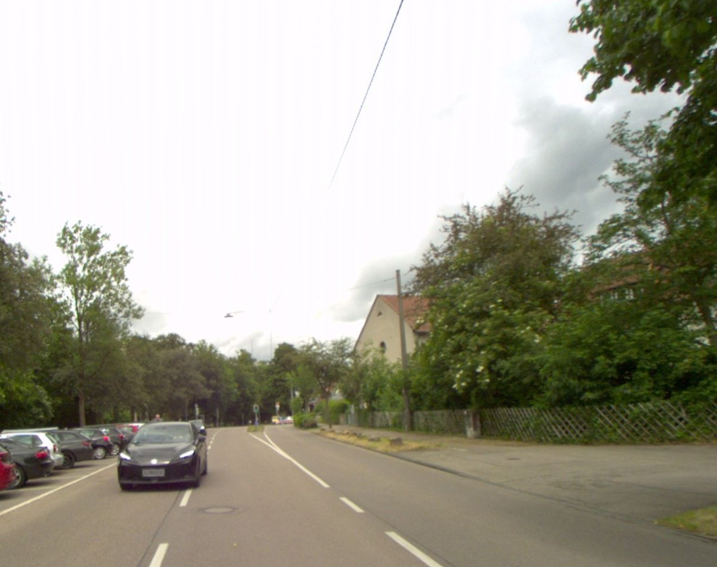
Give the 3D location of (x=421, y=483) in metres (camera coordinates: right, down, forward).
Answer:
(1.44, 4.60, 12.67)

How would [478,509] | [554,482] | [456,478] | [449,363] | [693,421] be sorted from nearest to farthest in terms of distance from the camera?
[478,509] < [554,482] < [456,478] < [693,421] < [449,363]

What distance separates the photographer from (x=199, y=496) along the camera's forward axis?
33.6ft

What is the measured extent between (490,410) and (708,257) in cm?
828

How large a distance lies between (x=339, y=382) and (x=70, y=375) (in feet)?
69.4

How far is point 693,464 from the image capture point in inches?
522

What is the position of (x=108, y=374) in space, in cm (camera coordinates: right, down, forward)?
(-1741, 578, 3465)

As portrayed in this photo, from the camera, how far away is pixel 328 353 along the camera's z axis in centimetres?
3802

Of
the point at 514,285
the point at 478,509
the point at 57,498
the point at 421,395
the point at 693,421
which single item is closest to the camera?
the point at 478,509

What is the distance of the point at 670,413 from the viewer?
17.0 meters

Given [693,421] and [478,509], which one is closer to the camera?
[478,509]

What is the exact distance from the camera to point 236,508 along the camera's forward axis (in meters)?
8.83

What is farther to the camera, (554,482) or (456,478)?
(456,478)

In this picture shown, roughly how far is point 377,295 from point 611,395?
51.2 metres

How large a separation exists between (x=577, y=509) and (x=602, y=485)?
80.9 inches

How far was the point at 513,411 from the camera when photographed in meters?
20.8

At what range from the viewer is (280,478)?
534 inches

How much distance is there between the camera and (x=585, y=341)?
18.2m

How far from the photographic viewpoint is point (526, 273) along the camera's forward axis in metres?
23.1

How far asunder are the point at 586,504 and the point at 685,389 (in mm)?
9643

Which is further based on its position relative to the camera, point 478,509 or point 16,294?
point 16,294

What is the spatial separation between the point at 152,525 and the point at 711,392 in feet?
49.5

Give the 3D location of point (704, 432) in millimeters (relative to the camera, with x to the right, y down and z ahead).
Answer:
(8859, 4136, 16523)
